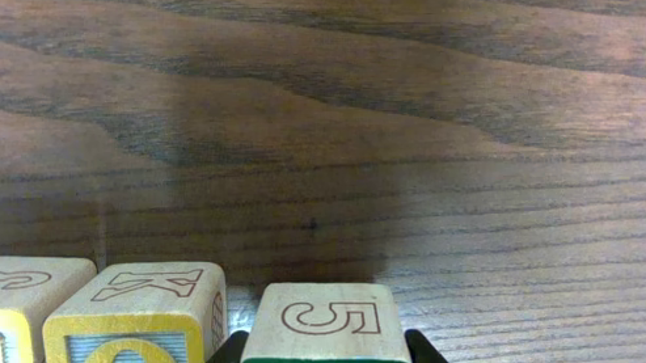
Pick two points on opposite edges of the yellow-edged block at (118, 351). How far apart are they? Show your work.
Real span ≈ 3.1 cm
Endpoints: (47, 354), (216, 348)
Span in the image = √((216 - 47)² + (354 - 348)²) = 169 px
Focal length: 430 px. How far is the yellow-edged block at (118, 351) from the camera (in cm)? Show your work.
Distance = focal length × real span / span in the image = 430 × 3.1 / 169 = 7.9 cm
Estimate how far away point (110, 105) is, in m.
0.100
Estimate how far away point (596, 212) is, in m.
0.115
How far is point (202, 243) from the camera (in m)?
0.109
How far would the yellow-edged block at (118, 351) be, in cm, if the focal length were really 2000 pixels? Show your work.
Distance = focal length × real span / span in the image = 2000 × 3.1 / 169 = 36.7 cm
